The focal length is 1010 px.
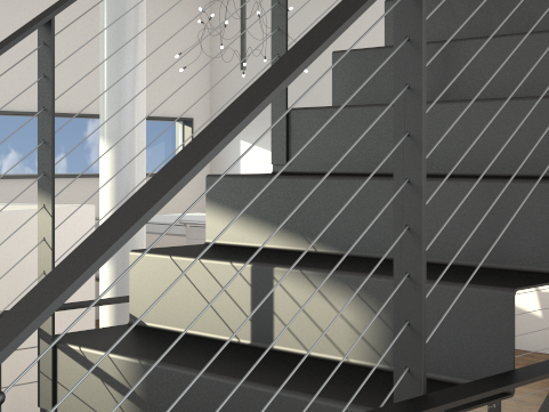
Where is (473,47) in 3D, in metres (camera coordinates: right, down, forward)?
(0.48, -0.39, 2.51)

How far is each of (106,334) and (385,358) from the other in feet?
2.02

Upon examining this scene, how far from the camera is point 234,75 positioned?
277 inches

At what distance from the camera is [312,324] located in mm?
1922

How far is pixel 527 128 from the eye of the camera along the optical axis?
216 cm

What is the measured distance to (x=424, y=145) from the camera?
1455mm

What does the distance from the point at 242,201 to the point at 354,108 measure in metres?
0.35

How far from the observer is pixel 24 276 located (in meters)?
3.75

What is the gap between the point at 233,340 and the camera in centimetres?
205

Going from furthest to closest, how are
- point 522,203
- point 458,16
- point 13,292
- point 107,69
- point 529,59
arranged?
point 13,292
point 107,69
point 458,16
point 529,59
point 522,203

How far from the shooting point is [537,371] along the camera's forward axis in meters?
1.62

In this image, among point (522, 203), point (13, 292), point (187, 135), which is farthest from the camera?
point (187, 135)

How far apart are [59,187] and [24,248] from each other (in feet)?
8.22

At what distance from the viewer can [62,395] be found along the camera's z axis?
6.66 feet

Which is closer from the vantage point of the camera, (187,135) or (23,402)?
(23,402)

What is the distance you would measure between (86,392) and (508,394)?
2.64ft

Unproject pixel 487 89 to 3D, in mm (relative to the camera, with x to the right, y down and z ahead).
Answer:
(507, -280, 2491)

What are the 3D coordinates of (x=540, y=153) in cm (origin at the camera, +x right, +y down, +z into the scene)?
(54, -11, 215)

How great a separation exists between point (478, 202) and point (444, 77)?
680 mm

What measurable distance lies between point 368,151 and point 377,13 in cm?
398

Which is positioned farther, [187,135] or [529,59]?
[187,135]

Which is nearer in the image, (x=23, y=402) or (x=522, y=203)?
(x=522, y=203)

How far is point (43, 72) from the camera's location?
203 centimetres
